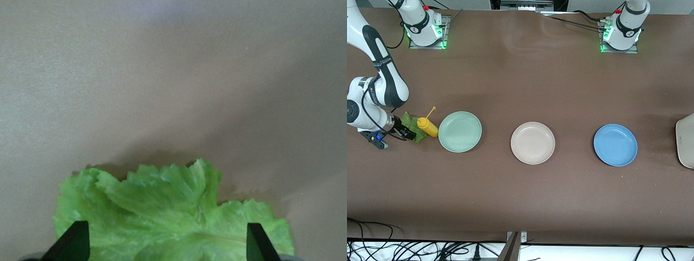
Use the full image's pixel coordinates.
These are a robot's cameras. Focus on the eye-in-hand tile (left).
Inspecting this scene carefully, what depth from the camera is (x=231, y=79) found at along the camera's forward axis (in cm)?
15.7

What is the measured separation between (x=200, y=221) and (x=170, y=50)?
0.357 feet

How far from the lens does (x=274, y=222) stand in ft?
0.585

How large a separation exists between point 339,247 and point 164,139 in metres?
0.156

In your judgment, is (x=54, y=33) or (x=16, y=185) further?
(x=16, y=185)

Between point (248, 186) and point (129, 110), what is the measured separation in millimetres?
93

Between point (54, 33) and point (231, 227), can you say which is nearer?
point (54, 33)

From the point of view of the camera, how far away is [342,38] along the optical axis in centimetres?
15.2

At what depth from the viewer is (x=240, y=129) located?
16.6cm

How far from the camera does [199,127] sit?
165 mm

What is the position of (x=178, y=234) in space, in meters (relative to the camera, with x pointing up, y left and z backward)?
(-0.069, -0.004, -0.178)

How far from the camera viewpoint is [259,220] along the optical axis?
6.94 inches

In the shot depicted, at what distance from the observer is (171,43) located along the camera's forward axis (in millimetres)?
151

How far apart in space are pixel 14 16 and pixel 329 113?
191mm

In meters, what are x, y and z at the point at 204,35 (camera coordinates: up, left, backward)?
(0.053, -0.018, -0.150)

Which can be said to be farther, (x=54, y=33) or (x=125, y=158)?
(x=125, y=158)

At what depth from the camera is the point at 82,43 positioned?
0.151 meters
